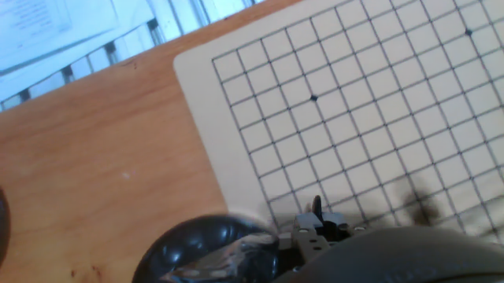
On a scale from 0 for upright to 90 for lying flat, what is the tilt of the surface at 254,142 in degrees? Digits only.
89

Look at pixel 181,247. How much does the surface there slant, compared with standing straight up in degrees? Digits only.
84

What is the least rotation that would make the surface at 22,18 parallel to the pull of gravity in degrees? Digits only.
89

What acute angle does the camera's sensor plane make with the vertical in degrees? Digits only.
83

